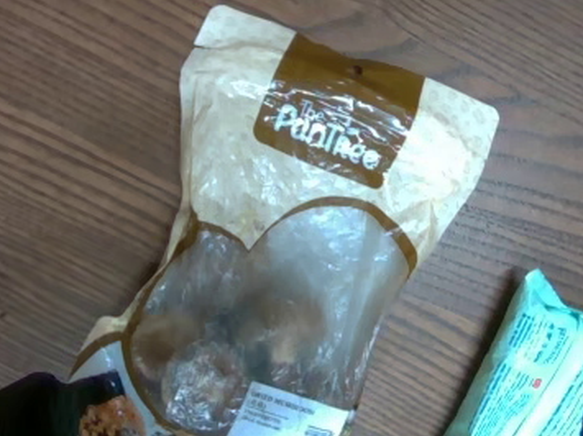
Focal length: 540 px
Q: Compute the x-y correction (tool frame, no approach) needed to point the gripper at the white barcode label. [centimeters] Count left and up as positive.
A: (+1.5, -11.4)
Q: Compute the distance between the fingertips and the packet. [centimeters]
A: 19.9
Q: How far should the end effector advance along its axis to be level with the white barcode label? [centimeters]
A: 10.1
